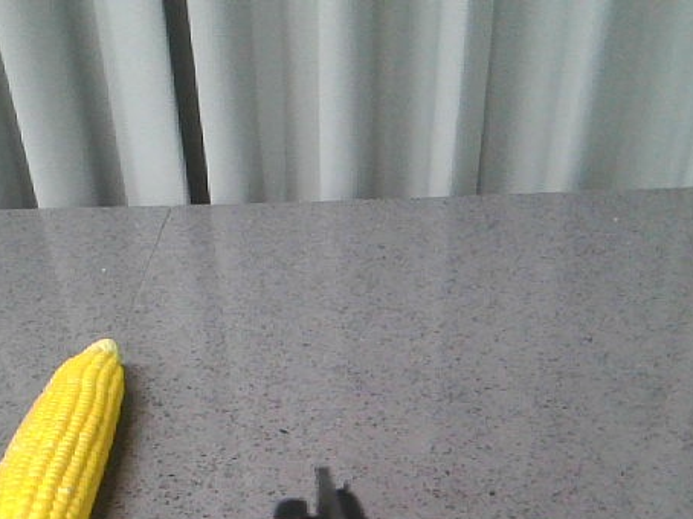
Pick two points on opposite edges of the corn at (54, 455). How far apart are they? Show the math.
Real size ≈ 4.6 cm
Edges: (13, 440), (101, 474)
Size in pixels = √((101 − 13)² + (474 − 440)²) = 94 px
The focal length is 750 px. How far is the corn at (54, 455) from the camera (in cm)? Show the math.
Depth = focal length × real size / size in pixels = 750 × 4.6 / 94 = 36.7 cm
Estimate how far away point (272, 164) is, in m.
0.752
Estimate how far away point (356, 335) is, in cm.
53.8
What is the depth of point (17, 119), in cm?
71.8
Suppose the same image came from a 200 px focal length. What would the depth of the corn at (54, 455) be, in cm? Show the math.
Depth = focal length × real size / size in pixels = 200 × 4.6 / 94 = 9.8 cm
